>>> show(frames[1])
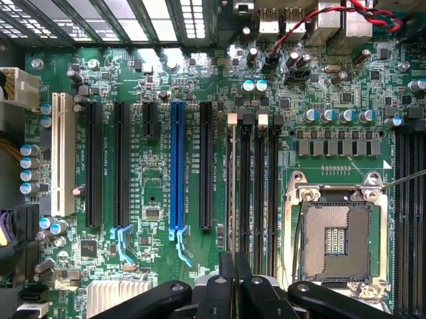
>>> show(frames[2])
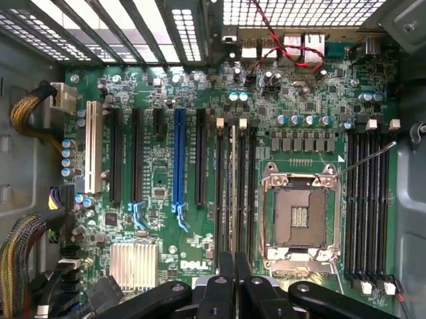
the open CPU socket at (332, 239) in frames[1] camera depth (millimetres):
192
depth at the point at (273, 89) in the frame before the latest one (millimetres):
194
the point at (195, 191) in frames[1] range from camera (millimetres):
194
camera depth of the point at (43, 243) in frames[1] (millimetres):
194
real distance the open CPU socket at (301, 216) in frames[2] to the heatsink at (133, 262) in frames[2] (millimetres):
167
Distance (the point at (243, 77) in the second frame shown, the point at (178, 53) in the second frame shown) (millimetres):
66
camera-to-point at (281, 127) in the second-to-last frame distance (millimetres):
179
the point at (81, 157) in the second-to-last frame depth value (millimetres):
194
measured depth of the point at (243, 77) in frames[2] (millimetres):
252
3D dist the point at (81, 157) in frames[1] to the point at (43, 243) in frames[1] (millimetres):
71
